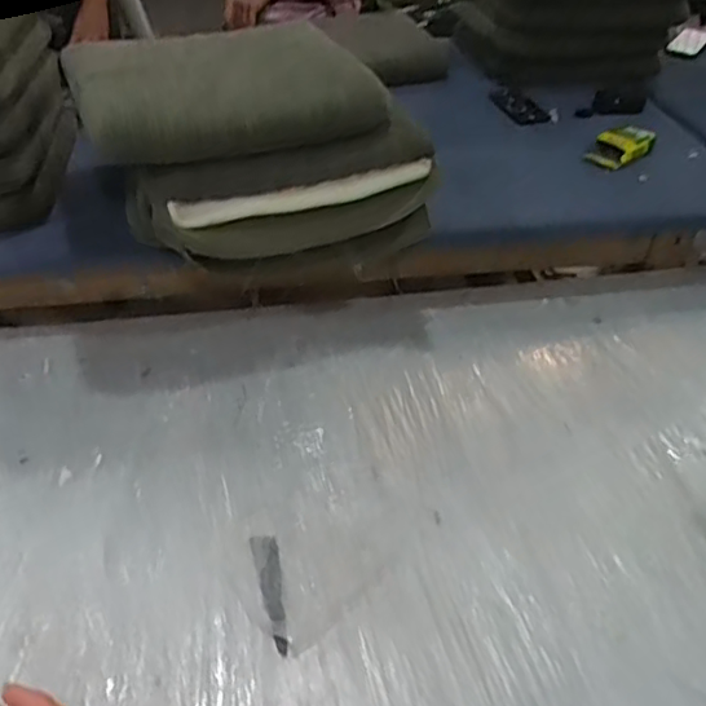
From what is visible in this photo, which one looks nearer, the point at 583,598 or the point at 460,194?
the point at 583,598

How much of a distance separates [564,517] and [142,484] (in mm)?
564

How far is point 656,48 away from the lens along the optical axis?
65.33 inches

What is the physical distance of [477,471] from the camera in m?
1.031

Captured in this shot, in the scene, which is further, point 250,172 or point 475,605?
point 250,172

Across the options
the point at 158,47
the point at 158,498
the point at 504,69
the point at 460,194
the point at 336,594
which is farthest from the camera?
the point at 460,194

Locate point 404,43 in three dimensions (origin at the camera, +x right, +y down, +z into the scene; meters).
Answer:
(0.128, -0.775, 1.826)

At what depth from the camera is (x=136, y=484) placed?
988mm

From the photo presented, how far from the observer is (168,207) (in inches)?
39.50

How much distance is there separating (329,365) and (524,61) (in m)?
0.933

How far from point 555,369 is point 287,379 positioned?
17.30 inches

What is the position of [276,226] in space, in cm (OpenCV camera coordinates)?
(-11.5, -18.9, 109.1)

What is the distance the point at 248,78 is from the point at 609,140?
72.9cm

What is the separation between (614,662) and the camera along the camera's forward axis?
818mm

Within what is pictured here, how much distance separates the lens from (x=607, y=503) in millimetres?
980

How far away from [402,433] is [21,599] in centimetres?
53.7

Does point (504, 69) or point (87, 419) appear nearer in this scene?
point (87, 419)

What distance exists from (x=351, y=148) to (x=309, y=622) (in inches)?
25.81

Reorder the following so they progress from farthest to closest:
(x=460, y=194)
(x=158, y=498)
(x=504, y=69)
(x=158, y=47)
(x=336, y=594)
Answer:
(x=460, y=194) → (x=504, y=69) → (x=158, y=47) → (x=158, y=498) → (x=336, y=594)

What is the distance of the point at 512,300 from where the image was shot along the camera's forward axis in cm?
136.1

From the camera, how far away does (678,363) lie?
1.213 metres

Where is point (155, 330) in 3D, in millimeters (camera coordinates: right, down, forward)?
(-335, -38, 1238)

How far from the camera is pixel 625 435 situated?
1081 millimetres
